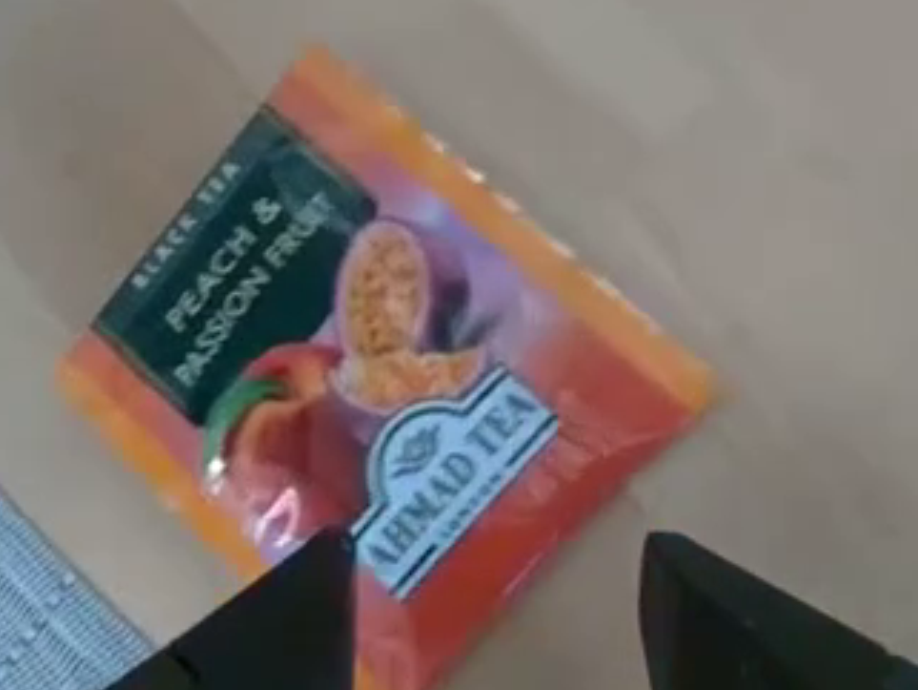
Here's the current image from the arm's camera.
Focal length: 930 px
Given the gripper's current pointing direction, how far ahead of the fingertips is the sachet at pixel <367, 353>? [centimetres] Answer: Looks like 3.0cm.
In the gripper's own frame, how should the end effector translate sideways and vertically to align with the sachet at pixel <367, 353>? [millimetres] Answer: It's 18mm to the left and 20mm up.
